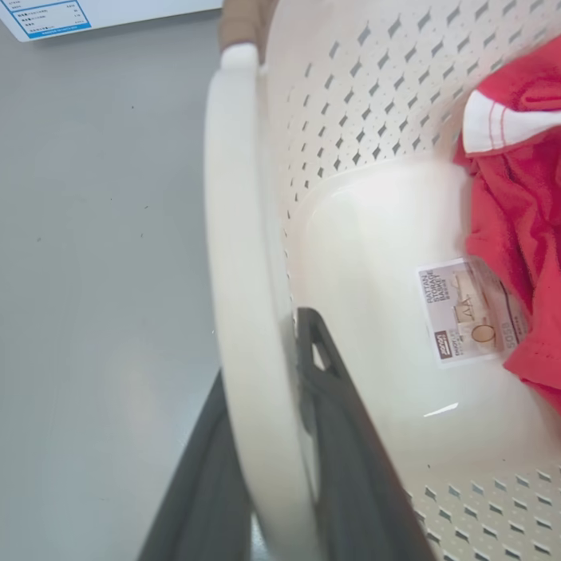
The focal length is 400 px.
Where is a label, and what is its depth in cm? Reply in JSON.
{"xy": [472, 310], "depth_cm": 22.7}
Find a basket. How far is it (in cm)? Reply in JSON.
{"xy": [349, 75], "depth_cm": 16.3}
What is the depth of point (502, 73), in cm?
18.5
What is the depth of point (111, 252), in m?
0.24
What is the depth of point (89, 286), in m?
0.23
